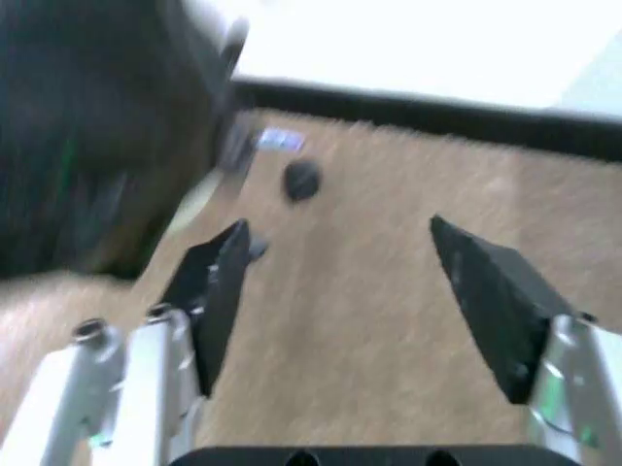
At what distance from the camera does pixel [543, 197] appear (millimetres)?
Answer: 434 millimetres
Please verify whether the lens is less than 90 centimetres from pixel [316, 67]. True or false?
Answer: true
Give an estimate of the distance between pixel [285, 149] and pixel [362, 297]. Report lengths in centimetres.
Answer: 25.3 centimetres
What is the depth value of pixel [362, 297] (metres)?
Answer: 0.414 metres
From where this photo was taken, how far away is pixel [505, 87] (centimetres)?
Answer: 43.6 centimetres
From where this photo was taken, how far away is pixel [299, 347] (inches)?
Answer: 15.6 inches
